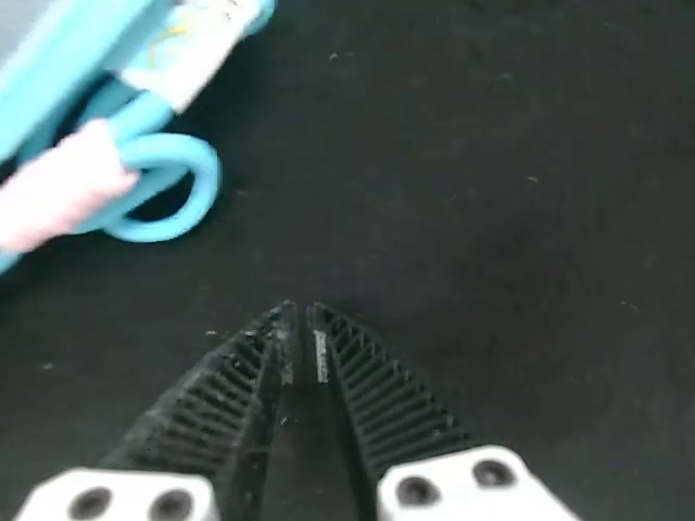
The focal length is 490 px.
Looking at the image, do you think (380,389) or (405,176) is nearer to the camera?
(380,389)

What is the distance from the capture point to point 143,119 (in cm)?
10.2

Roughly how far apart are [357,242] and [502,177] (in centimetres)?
4.9

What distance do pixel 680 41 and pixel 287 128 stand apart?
0.426 ft

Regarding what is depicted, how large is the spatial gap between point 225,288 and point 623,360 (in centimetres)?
14.0

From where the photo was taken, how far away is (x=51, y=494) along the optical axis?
71 millimetres

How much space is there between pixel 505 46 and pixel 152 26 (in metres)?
0.097

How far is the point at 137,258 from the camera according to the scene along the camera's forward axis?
0.434 feet

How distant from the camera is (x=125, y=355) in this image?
5.35 inches

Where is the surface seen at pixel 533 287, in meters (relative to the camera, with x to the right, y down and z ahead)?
(0.063, 0.011, 0.161)

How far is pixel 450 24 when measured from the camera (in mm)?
140

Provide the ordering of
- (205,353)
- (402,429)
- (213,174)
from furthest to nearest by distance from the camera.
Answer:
(205,353)
(213,174)
(402,429)

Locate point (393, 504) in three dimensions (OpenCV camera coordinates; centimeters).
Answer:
(0.8, 3.8, 7.5)

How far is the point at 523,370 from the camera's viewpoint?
0.545 ft

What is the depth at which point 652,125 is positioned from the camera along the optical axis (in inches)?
6.30

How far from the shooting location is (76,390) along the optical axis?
0.442 ft

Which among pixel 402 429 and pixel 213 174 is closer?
pixel 402 429

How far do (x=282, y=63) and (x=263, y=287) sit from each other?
0.061m

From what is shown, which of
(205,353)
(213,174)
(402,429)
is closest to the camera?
(402,429)

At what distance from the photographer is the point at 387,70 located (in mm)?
138

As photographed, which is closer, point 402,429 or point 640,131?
point 402,429

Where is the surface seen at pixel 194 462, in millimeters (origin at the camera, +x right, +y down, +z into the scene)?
(-25, 35, 83)
